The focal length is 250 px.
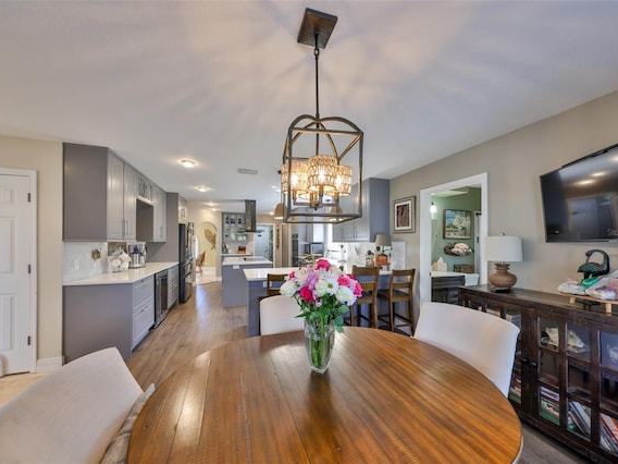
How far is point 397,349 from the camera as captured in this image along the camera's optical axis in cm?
145

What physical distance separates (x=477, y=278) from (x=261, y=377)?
14.2ft

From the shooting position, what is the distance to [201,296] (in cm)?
602

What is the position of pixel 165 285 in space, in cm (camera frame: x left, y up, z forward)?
(252, -94, 434)

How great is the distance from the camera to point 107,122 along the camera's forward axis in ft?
7.35

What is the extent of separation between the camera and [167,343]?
3333 millimetres

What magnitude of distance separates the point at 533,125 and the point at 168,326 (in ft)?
17.1

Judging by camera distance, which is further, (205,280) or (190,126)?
(205,280)

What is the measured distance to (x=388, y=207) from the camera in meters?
4.48

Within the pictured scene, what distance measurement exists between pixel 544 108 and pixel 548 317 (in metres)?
1.63

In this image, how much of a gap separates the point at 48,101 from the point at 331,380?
2.82 meters

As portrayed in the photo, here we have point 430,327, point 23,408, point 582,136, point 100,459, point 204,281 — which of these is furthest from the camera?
point 204,281

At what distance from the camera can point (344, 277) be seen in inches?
46.9

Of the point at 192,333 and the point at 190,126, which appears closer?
the point at 190,126

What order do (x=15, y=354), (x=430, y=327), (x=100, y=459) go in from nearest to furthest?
(x=100, y=459), (x=430, y=327), (x=15, y=354)

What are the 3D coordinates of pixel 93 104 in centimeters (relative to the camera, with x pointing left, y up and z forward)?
(172, 101, 194)

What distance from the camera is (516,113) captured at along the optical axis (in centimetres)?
222

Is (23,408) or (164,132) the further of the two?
(164,132)

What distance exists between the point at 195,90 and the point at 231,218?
7.19 m

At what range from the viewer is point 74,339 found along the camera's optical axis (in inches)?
105

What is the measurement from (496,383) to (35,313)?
13.0 ft

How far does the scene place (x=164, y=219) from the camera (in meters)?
5.37

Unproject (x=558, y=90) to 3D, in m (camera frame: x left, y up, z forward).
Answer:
(-1.78, 1.01, 1.90)
